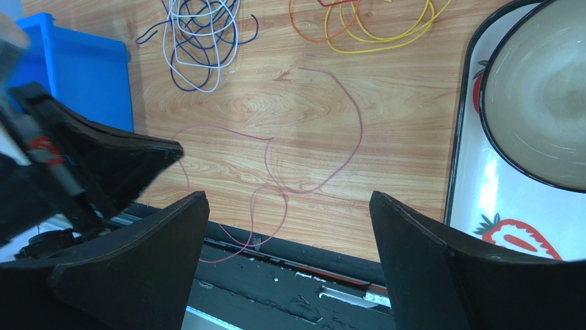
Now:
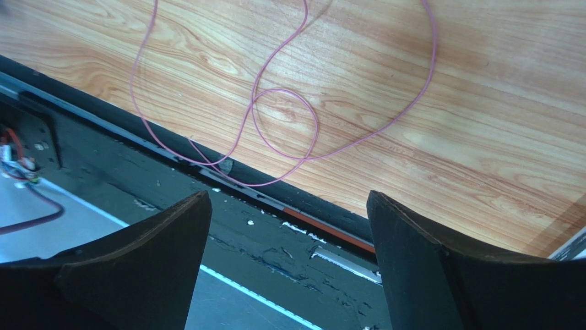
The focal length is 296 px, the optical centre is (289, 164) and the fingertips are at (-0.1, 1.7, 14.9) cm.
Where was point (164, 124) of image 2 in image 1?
[219, 220]
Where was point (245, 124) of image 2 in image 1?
[264, 208]
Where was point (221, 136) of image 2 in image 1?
[251, 220]
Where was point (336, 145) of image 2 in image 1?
[313, 208]
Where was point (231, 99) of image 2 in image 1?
[254, 195]
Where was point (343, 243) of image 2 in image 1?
[338, 281]
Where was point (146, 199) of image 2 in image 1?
[206, 280]
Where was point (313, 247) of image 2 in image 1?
[319, 288]
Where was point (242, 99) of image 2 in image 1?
[260, 194]
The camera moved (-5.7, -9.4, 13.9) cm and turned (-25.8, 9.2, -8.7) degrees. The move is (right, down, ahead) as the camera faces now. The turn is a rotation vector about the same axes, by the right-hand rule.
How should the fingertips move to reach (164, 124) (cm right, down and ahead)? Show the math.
Match in image 1: (219, 220)
Lens distortion: small
Corrected for the turn = (219, 220) rotated by (25.8, -9.2, 8.7) degrees = (165, 67)
Shift in y = 67 - 124 = -57 px
Pixels from centre = 67 - 164 = -97 px
Depth = (focal length · move down - pixels from centre · move ahead) / shift = (296 · (-9.4) - (-97) · 13.9) / (-57) = (-2782.4 - (-1348.3)) / (-57) = -1434.1 / (-57) = 25.2 cm
Right of the camera = (x - centre x) · depth / focal length = (164 - 289) · 25.2 / 296 = -10.6 cm
Down from the camera = (y - centre y) · depth / focal length = (124 - 164) · 25.2 / 296 = -3.4 cm
From the fingertips = (right, down, depth) - fingertips = (-10.6, -3.4, 25.2) - (-0.1, 1.7, 14.9) = (-10.5, -5.1, 10.3) cm
Would the fingertips close on that exact spot? no
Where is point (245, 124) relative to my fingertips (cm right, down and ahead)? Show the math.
Match in image 1: (264, 208)
Lens distortion: small
Corrected for the turn = (264, 208) rotated by (25.8, -9.2, 8.7) degrees = (216, 62)
Shift in y = 62 - 124 = -62 px
Pixels from centre = 62 - 164 = -102 px
Depth = (focal length · move down - pixels from centre · move ahead) / shift = (296 · (-9.4) - (-102) · 13.9) / (-62) = (-2782.4 - (-1417.8)) / (-62) = -1364.6 / (-62) = 22.0 cm
Right of the camera = (x - centre x) · depth / focal length = (245 - 289) · 22.0 / 296 = -3.3 cm
Down from the camera = (y - centre y) · depth / focal length = (124 - 164) · 22.0 / 296 = -3.0 cm
From the fingertips = (right, down, depth) - fingertips = (-3.3, -3.0, 22.0) - (-0.1, 1.7, 14.9) = (-3.2, -4.7, 7.1) cm
Would the fingertips close on that exact spot? no
